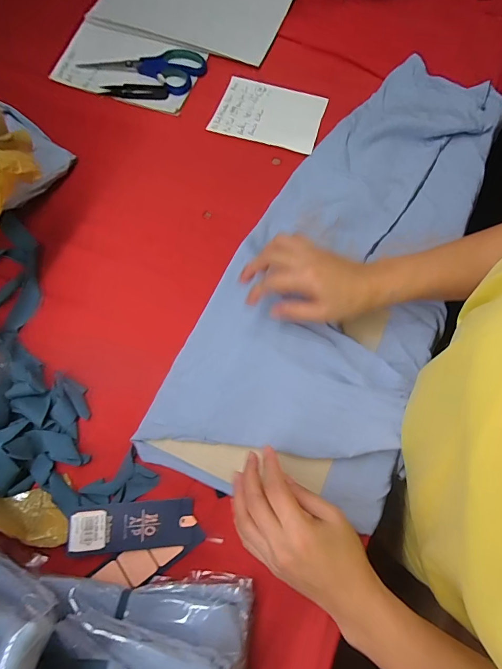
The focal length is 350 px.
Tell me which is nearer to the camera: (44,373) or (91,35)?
(44,373)

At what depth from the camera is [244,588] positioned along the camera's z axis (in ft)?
1.071

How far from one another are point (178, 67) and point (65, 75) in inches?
6.68

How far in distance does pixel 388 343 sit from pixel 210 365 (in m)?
0.205

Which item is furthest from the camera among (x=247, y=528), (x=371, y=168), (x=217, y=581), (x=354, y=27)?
(x=354, y=27)

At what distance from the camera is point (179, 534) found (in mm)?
358

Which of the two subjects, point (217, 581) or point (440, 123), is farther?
point (440, 123)

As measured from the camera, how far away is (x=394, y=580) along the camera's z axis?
55.3cm

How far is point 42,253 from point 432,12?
0.658 metres

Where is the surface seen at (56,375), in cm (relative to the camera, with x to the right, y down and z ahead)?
(-21.4, 4.8, 41.3)

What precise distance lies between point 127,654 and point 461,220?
56.7 centimetres

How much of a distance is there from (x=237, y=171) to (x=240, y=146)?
0.037 meters

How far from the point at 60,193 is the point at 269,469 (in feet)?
1.462

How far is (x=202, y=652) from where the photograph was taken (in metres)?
0.270

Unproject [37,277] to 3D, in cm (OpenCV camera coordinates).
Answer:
(-25.8, -6.8, 46.3)

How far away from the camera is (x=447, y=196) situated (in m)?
0.462

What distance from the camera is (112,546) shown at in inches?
13.92

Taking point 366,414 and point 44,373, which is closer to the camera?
point 366,414

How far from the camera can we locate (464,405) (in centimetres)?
26.0

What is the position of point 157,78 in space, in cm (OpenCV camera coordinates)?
(-13.0, -36.7, 54.2)

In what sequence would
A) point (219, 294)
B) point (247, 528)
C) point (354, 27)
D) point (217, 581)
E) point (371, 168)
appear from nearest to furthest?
point (247, 528), point (217, 581), point (219, 294), point (371, 168), point (354, 27)

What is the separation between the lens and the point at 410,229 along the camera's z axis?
0.440 m

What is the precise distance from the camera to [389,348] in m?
0.396
